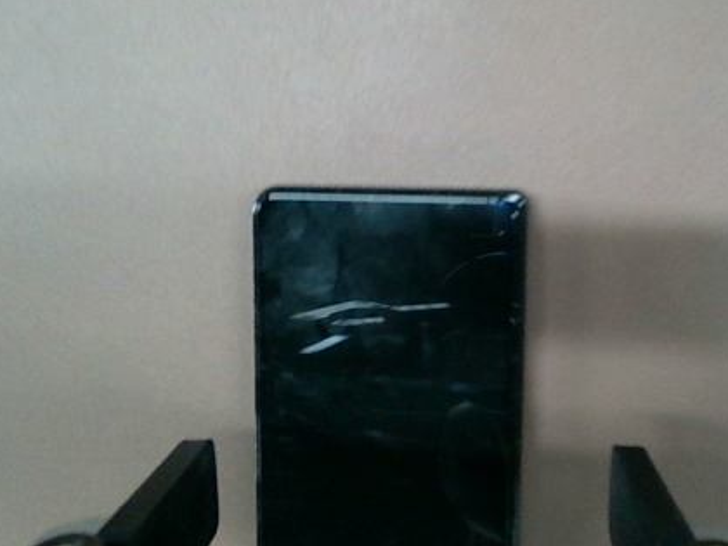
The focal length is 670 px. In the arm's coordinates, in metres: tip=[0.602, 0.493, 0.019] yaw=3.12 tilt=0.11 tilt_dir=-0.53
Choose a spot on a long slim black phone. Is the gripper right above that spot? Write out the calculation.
Long slim black phone: at (389, 408)
Going straight down, the gripper lands at: (429, 434)
Gap right in the picture ≈ -0.010 m
Gap up in the picture ≈ 0.007 m
Picture right, in the arm's axes = (cos(yaw), sin(yaw)) = (cos(3.12), sin(3.12)) = (-1.000, 0.022)
Picture up, in the arm's axes = (-sin(yaw), cos(yaw)) = (-0.022, -1.000)
Move = gap right × picture right + gap up × picture up = -0.010 × (-1.000, 0.022) + 0.007 × (-0.022, -1.000) = (0.010, -0.007) m
Target = tip + move = (0.602, 0.493) + (0.010, -0.007) = (0.612, 0.486) m
Length of the move = √(0.010² + (-0.007)²) = 0.012 m
Lined up (within 0.02 m)? 0.012 < 0.02, so yes
